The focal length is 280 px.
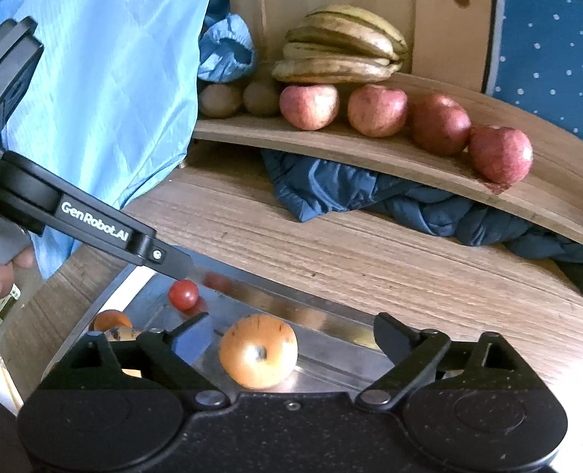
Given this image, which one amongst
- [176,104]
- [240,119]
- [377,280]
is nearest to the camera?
[377,280]

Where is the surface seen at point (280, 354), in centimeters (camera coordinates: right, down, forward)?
(-0.7, 6.8, 15.5)

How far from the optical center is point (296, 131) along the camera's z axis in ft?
1.00

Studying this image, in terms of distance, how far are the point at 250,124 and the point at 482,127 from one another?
0.26 m

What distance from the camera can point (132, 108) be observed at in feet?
0.93

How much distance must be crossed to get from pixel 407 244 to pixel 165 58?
35.8 cm

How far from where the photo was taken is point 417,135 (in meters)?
0.26

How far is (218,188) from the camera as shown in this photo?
346mm

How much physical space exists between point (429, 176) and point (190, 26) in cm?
34.5

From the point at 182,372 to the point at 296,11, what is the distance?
40.0 cm

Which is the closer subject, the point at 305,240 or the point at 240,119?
the point at 305,240

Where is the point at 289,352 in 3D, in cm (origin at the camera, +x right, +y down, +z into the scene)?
(-0.1, 6.9, 15.8)

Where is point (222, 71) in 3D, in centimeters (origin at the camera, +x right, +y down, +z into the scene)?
(-9.0, -21.6, 31.6)

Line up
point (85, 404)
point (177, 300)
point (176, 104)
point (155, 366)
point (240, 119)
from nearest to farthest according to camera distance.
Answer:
point (85, 404), point (155, 366), point (177, 300), point (176, 104), point (240, 119)

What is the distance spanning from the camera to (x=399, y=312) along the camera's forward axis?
0.683 feet

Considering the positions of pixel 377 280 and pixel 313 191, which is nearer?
pixel 377 280

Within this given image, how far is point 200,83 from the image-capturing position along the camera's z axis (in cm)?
33.4

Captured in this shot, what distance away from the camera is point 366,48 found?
23.3cm

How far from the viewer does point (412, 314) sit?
206 millimetres

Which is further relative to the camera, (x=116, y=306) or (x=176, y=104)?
(x=176, y=104)

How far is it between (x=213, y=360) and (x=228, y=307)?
0.05 m

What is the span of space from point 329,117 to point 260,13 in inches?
8.02

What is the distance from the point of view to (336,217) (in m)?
0.29
